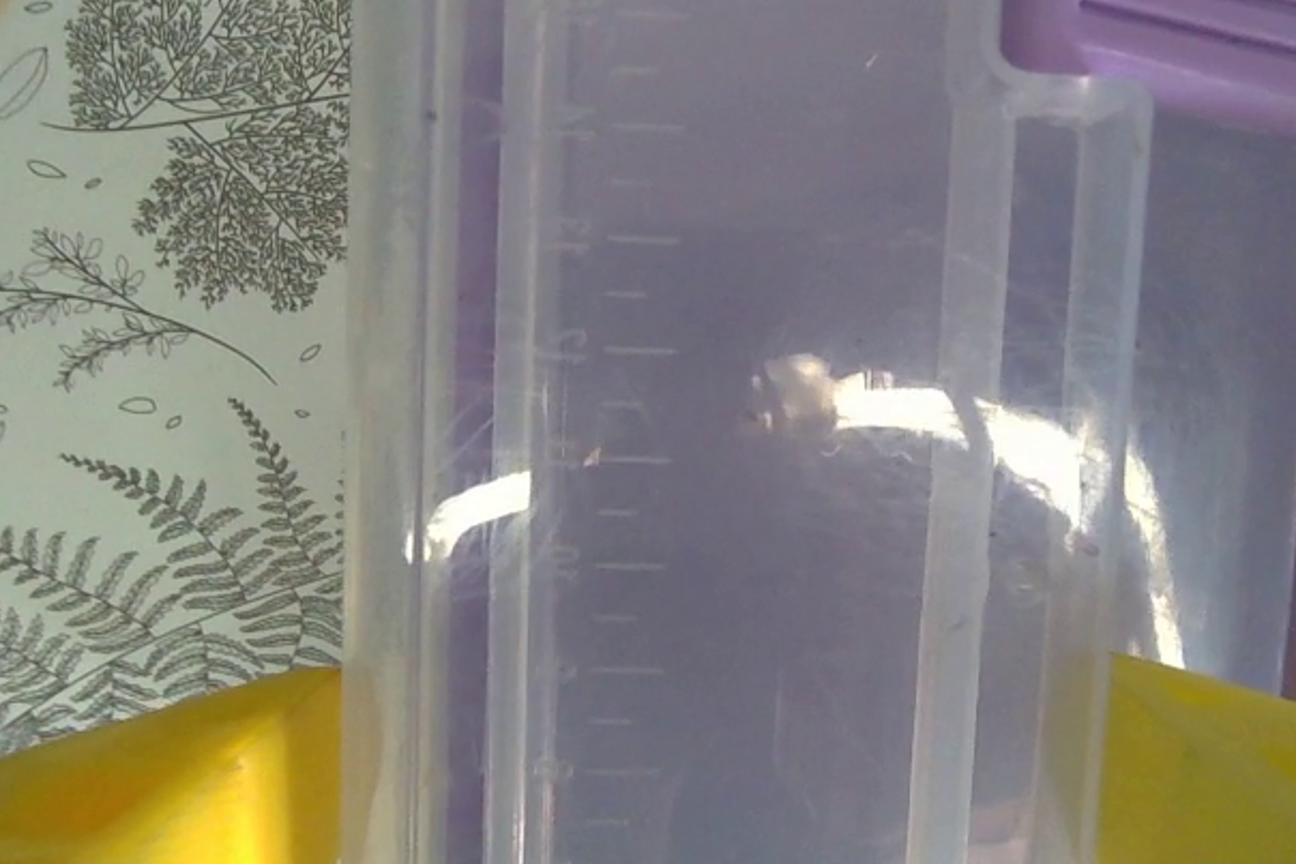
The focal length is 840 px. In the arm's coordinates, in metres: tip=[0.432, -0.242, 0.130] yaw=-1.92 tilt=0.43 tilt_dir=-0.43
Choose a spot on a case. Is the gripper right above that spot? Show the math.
Case: pixel (797, 416)
Where the gripper would land: (690, 551)
Gap right in the picture ≈ 0.023 m
Gap up in the picture ≈ 0.028 m
Picture right, in the arm's axes = (cos(yaw), sin(yaw)) = (cos(-1.92), sin(-1.92)) = (-0.342, -0.940)
Picture up, in the arm's axes = (-sin(yaw), cos(yaw)) = (0.940, -0.342)
Move = gap right · picture right + gap up · picture up = 0.023 · (-0.342, -0.940) + 0.028 · (0.940, -0.342) = (0.018, -0.031) m
New position = tip + move = (0.432, -0.242) + (0.018, -0.031) = (0.450, -0.273) m
Length of the move = √(0.018² + (-0.031)²) = 0.036 m
Lined up (within 0.02 m)? 0.036 ≥ 0.02, so no
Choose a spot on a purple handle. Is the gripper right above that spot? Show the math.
Purple handle: pixel (1239, 20)
Where the gripper would land: (690, 551)
Gap right in the picture ≈ 0.127 m
Gap up in the picture ≈ 0.115 m
Picture right, in the arm's axes = (cos(yaw), sin(yaw)) = (cos(-1.92), sin(-1.92)) = (-0.342, -0.940)
Picture up, in the arm's axes = (-sin(yaw), cos(yaw)) = (0.940, -0.342)
Move = gap right · picture right + gap up · picture up = 0.127 · (-0.342, -0.940) + 0.115 · (0.940, -0.342) = (0.065, -0.159) m
New position = tip + move = (0.432, -0.242) + (0.065, -0.159) = (0.497, -0.401) m
Length of the move = √(0.065² + (-0.159)²) = 0.172 m
Lined up (within 0.02 m)? 0.172 ≥ 0.02, so no
